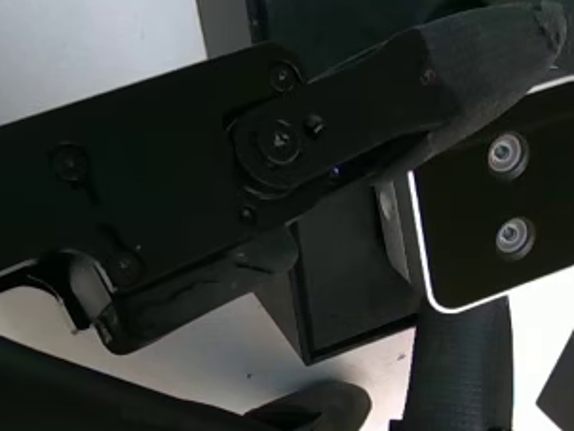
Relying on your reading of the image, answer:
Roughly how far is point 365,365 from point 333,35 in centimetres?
13.0

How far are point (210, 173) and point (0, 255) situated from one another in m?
0.02

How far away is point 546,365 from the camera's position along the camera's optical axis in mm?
279

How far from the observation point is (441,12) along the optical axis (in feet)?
0.47

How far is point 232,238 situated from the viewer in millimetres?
86

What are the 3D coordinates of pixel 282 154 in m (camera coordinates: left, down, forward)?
(0.000, -0.007, 0.087)

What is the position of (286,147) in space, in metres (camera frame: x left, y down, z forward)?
(0.000, -0.008, 0.088)

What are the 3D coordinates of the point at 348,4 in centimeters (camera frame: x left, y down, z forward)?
(-1.1, -3.7, 13.7)

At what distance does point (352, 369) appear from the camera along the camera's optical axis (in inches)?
9.35

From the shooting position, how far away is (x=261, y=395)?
227 millimetres

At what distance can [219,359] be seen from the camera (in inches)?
8.44

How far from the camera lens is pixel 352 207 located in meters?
0.16

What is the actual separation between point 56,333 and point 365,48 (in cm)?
10.1

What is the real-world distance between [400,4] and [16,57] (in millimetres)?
78

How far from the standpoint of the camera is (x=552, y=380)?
28.0cm

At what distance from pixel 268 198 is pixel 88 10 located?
0.09 m

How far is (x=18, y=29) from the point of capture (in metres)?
0.16
